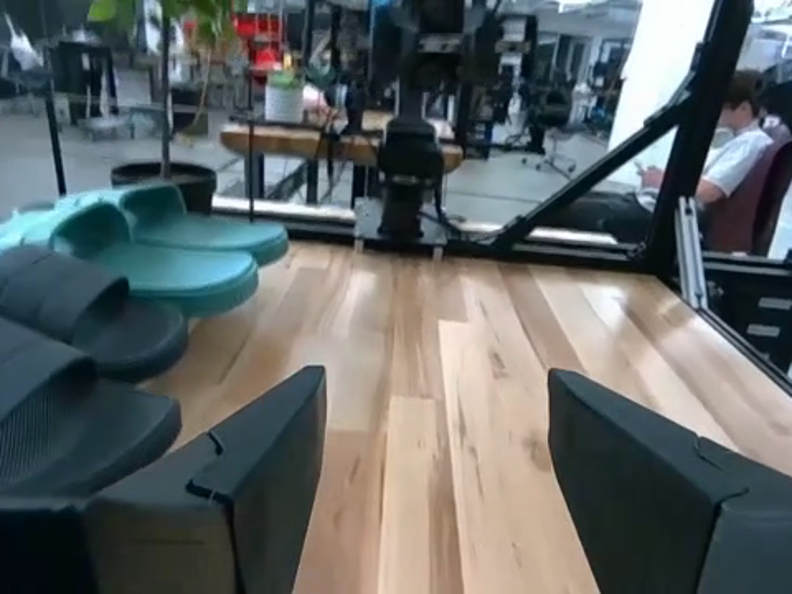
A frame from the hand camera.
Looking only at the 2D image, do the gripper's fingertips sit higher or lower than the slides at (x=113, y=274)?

lower

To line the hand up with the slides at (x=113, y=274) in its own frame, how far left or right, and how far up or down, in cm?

left 20.9cm / down 5.4cm

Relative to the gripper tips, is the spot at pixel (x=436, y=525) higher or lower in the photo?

lower

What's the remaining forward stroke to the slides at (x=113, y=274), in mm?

260mm

